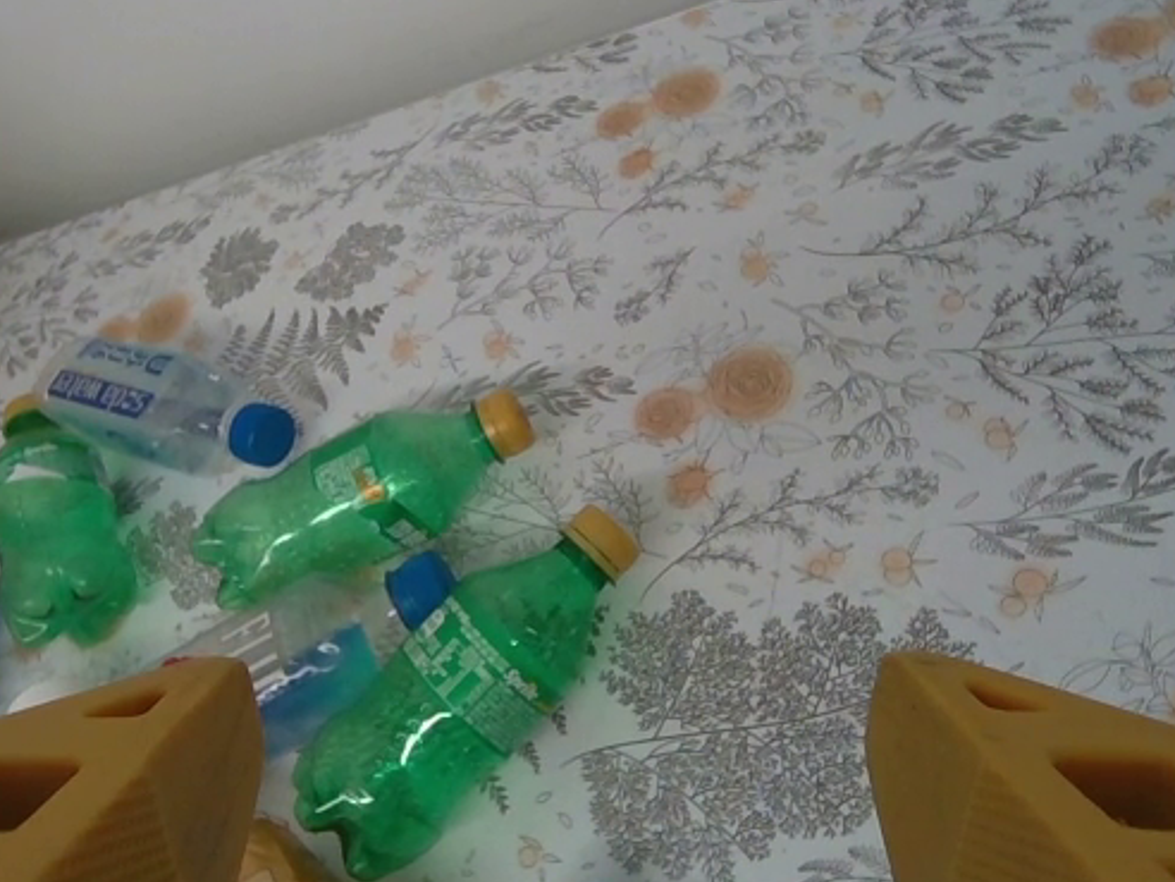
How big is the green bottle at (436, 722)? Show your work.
Actual size: about 15.3 cm
Edges: (337, 830), (617, 527)
Apparent size = sqrt((617 - 337)^2 + (830 - 527)^2) = 413 px
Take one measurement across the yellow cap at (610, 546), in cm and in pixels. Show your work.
Actual size: about 2.9 cm
Edges: (576, 514), (630, 565)
Apparent size = sqrt((630 - 576)^2 + (565 - 514)^2) = 74 px
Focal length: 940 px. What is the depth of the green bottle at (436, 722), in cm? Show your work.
Distance from the camera = focal length * actual size / apparent size = 940 * 15.3 / 413 = 34.8 cm
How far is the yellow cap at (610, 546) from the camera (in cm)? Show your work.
Distance from the camera = focal length * actual size / apparent size = 940 * 2.9 / 74 = 36.8 cm
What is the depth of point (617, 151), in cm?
54.1
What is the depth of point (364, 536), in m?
0.41
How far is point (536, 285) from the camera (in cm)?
51.0
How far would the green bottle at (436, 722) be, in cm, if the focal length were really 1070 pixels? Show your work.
Distance from the camera = focal length * actual size / apparent size = 1070 * 15.3 / 413 = 39.6 cm
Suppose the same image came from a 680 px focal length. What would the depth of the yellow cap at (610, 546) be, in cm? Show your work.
Distance from the camera = focal length * actual size / apparent size = 680 * 2.9 / 74 = 26.6 cm
